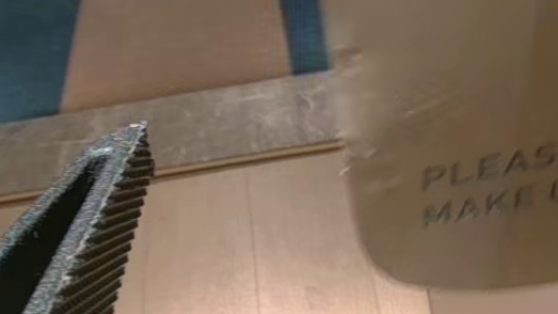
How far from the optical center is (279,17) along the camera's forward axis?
1.783 m

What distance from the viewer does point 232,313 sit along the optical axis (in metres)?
1.171

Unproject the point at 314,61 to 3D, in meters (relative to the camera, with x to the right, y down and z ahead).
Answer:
(0.084, -0.225, 1.643)

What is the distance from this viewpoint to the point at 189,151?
146.2 cm

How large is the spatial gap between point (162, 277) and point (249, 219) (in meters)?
0.193

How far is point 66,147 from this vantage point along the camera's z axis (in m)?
1.535

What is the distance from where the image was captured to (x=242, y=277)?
1223mm

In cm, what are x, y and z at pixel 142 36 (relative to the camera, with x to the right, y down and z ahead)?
(-34.6, -30.5, 181.0)

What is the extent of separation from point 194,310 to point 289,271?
17.7 centimetres

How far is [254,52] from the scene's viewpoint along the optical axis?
1691mm

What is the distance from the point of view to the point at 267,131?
4.810ft

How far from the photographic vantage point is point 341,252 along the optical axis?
4.051 feet
